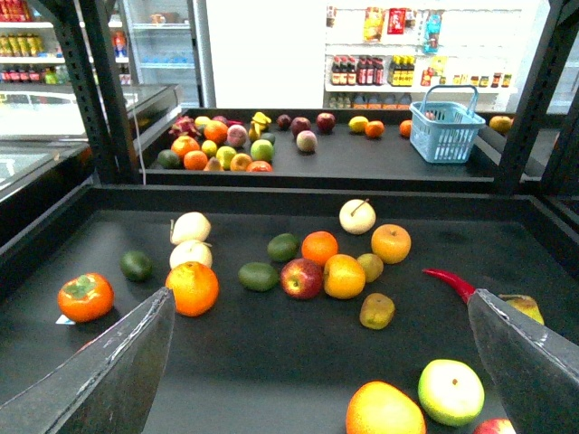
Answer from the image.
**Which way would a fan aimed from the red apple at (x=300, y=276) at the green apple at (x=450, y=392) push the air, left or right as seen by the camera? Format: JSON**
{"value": "right"}

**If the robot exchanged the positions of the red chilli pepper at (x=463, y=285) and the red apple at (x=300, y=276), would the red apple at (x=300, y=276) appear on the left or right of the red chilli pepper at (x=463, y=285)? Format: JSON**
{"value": "right"}

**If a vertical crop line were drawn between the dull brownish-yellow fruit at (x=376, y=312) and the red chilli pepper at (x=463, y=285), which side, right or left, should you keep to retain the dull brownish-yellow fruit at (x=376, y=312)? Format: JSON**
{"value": "left"}

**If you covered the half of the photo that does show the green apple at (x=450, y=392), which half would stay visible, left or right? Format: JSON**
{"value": "left"}

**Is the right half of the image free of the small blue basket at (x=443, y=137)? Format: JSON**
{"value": "no"}

